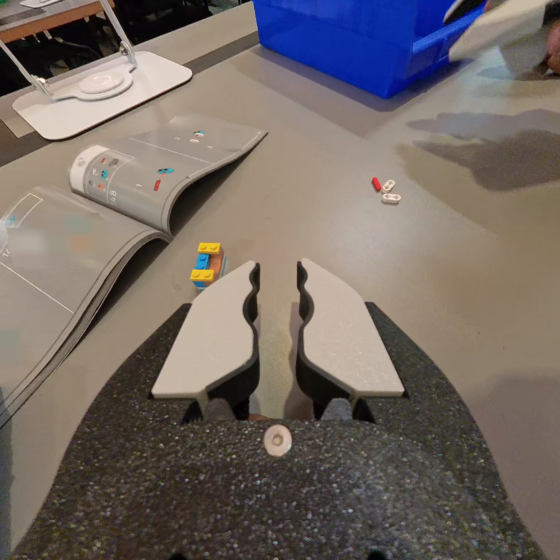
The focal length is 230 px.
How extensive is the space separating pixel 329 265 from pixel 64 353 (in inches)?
7.91

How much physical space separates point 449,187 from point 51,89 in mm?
547

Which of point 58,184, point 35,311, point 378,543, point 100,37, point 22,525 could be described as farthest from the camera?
point 100,37

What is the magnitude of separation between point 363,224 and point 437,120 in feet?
0.616

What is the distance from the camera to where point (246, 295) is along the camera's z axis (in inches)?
3.87

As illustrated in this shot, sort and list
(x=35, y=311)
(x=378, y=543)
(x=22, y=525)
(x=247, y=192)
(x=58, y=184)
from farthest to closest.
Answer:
(x=58, y=184) > (x=247, y=192) > (x=35, y=311) > (x=22, y=525) > (x=378, y=543)

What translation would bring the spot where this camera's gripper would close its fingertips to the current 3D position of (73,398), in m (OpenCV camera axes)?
(-0.131, 0.085, 0.006)

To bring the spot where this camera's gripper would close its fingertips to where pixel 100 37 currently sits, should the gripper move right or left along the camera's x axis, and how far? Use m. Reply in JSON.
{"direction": "left", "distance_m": 1.452}

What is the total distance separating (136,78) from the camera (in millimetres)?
358

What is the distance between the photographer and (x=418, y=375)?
0.067 m

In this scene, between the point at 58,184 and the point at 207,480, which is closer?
the point at 207,480

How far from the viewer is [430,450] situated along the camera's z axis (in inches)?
2.03

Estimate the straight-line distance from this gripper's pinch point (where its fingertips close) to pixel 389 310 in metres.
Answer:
0.088

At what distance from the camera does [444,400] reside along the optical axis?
2.40 inches

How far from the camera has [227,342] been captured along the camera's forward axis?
77 millimetres

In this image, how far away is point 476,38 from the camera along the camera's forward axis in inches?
7.27

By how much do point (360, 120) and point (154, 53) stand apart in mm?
399

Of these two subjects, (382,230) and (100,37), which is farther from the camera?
(100,37)

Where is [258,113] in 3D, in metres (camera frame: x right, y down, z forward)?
(-0.028, -0.214, 0.301)

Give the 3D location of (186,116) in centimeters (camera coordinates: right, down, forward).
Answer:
(-12.1, -21.1, 30.3)

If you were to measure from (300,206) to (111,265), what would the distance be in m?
0.161

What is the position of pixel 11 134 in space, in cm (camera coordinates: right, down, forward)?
(-35.0, -19.0, 30.6)

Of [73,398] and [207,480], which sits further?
[73,398]

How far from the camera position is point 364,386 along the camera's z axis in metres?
0.064

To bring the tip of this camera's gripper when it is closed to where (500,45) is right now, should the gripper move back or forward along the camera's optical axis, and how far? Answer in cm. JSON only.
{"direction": "forward", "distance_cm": 3.9}

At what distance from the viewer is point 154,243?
0.209 meters

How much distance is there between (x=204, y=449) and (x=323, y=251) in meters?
0.166
